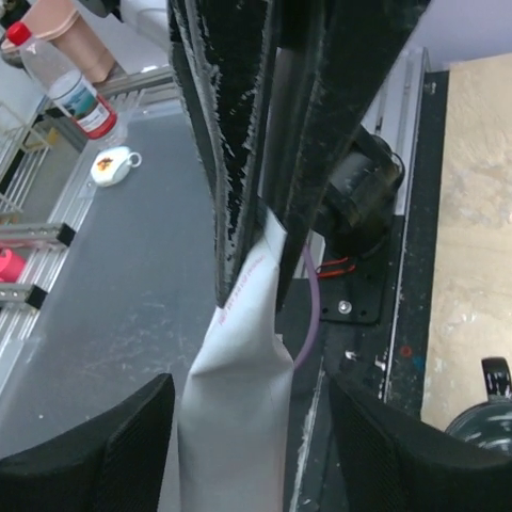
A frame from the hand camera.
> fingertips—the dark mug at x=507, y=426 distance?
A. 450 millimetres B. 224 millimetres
B.
